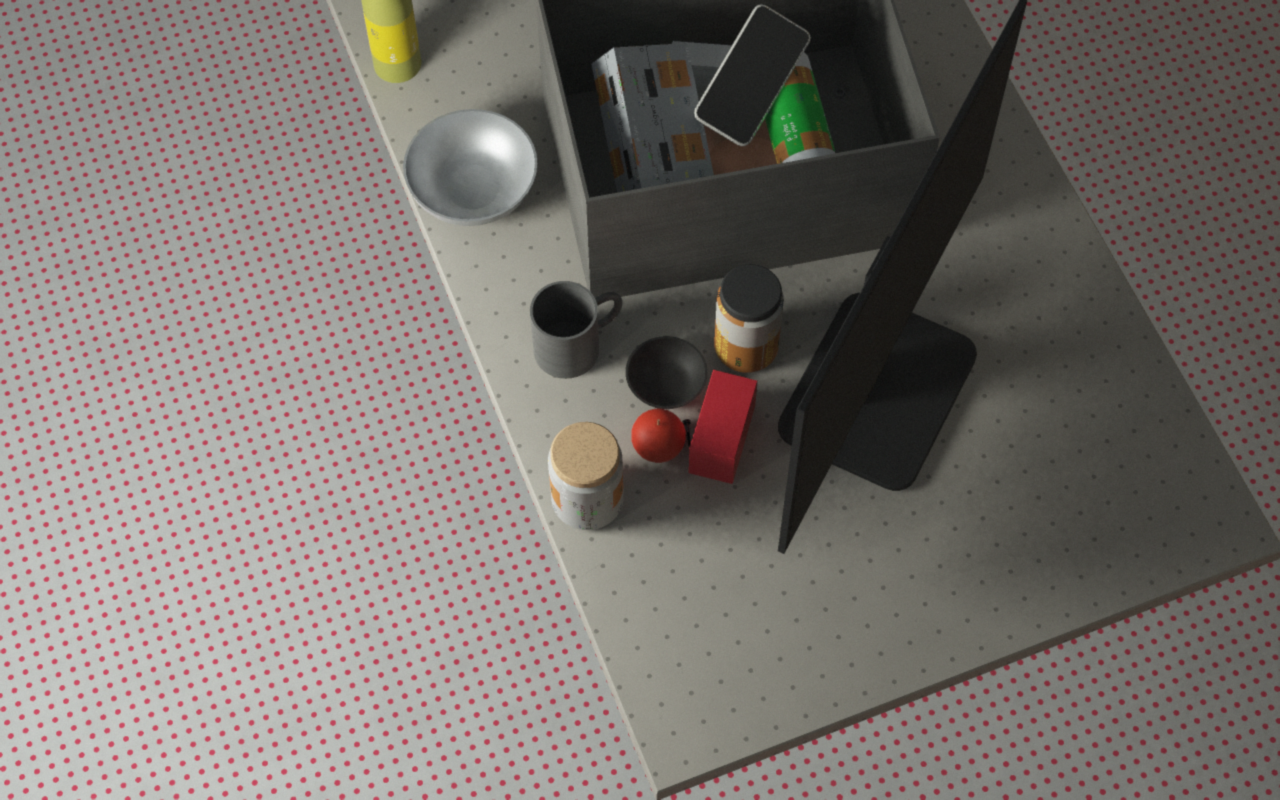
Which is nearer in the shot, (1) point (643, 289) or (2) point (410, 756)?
(1) point (643, 289)

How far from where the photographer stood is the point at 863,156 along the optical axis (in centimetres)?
239.5

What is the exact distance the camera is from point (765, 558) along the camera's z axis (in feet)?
7.876

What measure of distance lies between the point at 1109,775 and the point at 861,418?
0.879 m

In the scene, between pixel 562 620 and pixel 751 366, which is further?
pixel 562 620

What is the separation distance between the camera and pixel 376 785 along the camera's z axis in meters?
3.052

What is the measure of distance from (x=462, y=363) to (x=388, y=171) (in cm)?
38.1

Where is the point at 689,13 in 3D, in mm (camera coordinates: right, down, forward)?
(59, -464, 2591)

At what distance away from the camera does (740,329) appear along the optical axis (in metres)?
2.415

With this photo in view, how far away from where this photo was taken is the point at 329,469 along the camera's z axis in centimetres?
328.0

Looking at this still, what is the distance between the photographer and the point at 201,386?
3346 mm

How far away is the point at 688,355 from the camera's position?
250.0 cm

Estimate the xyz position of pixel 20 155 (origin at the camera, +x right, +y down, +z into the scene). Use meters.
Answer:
(-1.017, -0.401, 3.545)

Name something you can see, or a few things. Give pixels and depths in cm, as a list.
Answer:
- bowl [666,372]: 250.4 cm
- jar [748,318]: 239.6 cm

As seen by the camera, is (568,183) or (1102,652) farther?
(1102,652)

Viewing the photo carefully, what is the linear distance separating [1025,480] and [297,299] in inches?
55.23

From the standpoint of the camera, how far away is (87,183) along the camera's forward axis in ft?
11.546

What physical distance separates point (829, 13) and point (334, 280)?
1100 mm
